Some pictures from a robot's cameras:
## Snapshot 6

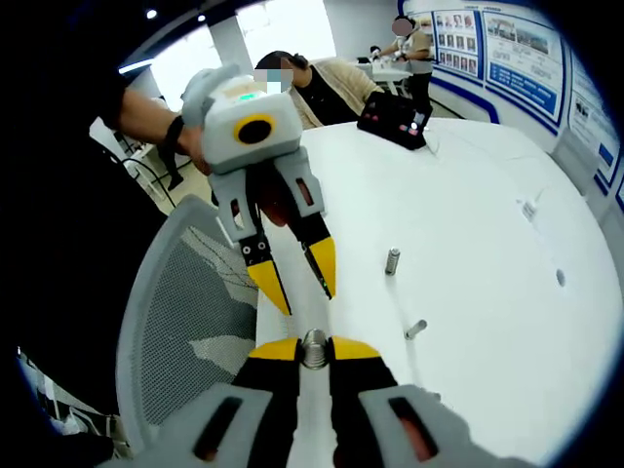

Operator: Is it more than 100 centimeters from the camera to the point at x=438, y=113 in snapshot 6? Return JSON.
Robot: {"result": true}
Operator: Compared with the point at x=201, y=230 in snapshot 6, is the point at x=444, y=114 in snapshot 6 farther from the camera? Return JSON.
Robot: {"result": true}
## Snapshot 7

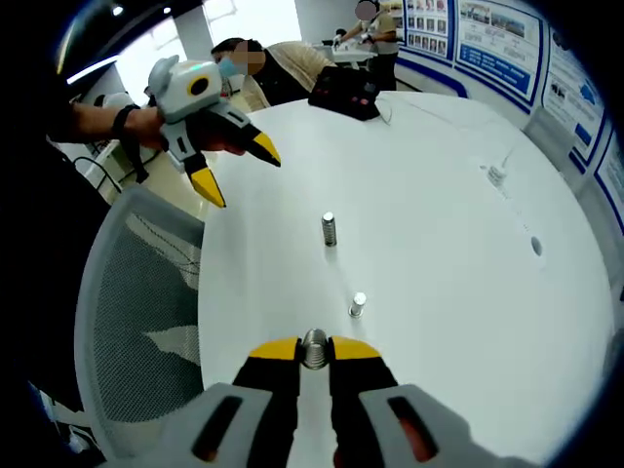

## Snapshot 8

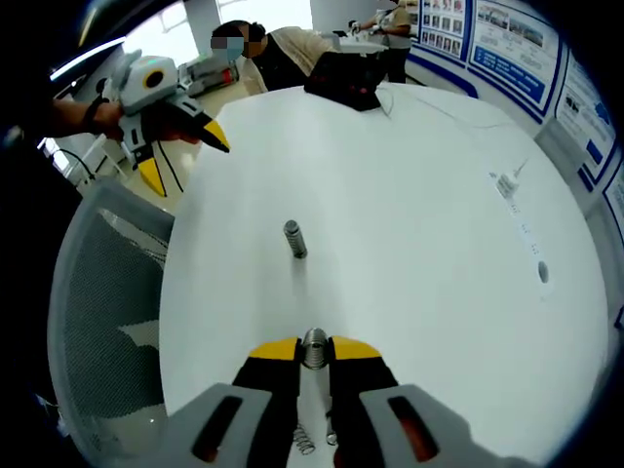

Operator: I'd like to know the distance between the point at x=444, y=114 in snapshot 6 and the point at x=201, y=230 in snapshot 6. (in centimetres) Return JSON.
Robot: {"result_cm": 335.5}
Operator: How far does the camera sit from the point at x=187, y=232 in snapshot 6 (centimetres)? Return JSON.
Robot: {"result_cm": 26.6}
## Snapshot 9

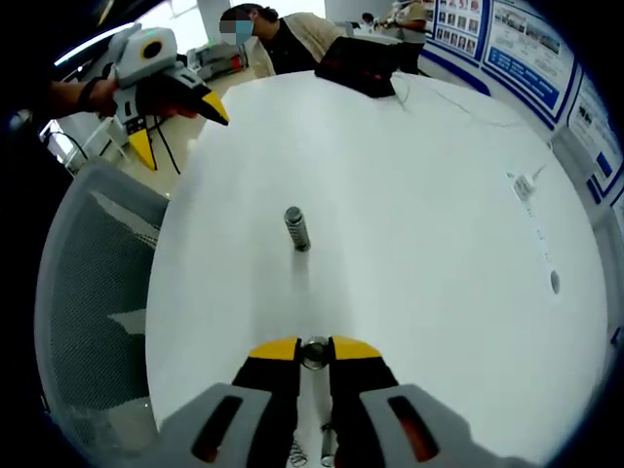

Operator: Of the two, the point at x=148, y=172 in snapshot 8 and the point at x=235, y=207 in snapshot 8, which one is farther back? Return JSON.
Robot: {"result": "point at x=235, y=207 in snapshot 8"}
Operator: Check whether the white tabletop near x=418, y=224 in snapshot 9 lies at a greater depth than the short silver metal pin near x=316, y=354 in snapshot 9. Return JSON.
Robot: {"result": true}
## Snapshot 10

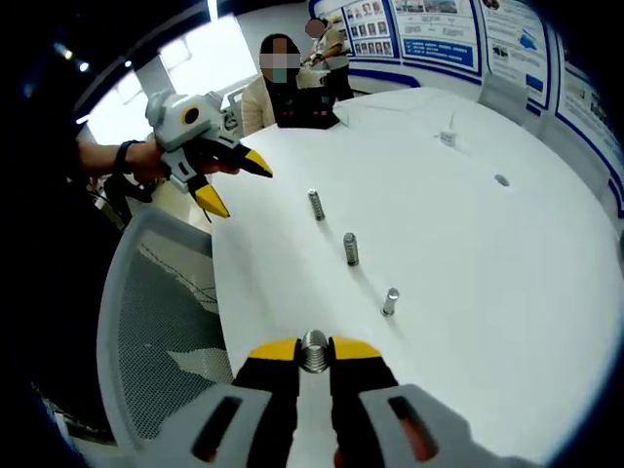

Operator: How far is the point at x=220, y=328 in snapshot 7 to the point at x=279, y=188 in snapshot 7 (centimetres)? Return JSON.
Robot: {"result_cm": 24.3}
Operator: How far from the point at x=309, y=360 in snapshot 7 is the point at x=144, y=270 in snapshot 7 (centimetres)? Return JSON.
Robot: {"result_cm": 29.5}
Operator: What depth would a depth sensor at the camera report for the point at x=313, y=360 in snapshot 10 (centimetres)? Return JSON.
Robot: {"result_cm": 9.4}
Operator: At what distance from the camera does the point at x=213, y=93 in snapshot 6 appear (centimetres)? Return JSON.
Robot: {"result_cm": 9.7}
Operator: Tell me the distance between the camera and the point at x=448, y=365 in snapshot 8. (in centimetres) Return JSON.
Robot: {"result_cm": 15.5}
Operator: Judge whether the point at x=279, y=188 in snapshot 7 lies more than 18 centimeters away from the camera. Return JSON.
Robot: {"result": true}
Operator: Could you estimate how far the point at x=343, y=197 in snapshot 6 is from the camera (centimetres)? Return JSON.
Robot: {"result_cm": 39.9}
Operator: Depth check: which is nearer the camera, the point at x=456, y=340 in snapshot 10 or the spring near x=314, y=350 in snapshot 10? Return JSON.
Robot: {"result": "spring near x=314, y=350 in snapshot 10"}
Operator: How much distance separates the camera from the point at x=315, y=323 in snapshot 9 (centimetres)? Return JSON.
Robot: {"result_cm": 17.0}
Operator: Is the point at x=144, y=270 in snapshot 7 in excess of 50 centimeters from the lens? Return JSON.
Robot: {"result": false}
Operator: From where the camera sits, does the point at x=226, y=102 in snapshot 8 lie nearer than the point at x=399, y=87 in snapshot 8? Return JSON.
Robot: {"result": false}
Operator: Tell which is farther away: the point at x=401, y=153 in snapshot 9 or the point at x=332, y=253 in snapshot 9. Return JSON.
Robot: {"result": "point at x=401, y=153 in snapshot 9"}
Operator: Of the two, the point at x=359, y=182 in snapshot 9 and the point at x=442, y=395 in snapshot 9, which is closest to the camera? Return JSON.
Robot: {"result": "point at x=442, y=395 in snapshot 9"}
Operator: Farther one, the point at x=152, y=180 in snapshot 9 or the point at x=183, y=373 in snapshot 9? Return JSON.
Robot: {"result": "point at x=152, y=180 in snapshot 9"}
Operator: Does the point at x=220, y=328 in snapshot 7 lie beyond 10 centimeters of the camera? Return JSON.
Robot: {"result": true}
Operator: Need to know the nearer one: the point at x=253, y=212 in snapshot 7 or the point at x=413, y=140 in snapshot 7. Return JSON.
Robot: {"result": "point at x=253, y=212 in snapshot 7"}
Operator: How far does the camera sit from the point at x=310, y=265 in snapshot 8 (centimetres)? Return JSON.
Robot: {"result_cm": 22.6}
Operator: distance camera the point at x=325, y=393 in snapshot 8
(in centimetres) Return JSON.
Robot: {"result_cm": 15.9}
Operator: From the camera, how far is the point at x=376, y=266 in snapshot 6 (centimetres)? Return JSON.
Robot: {"result_cm": 29.8}
